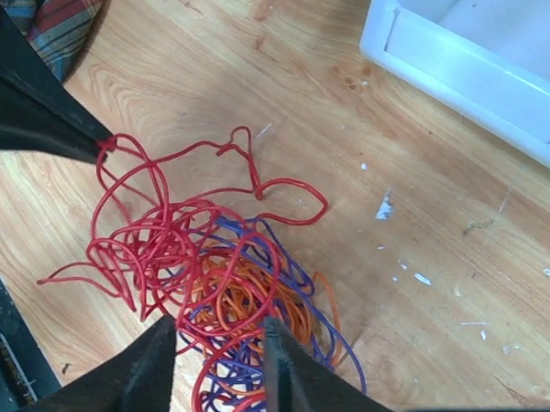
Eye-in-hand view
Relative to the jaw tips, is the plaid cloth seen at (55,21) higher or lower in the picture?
Higher
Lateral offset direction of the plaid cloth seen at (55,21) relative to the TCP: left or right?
Left
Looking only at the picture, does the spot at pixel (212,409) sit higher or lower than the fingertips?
Lower
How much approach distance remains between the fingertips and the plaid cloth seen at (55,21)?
29.8 cm
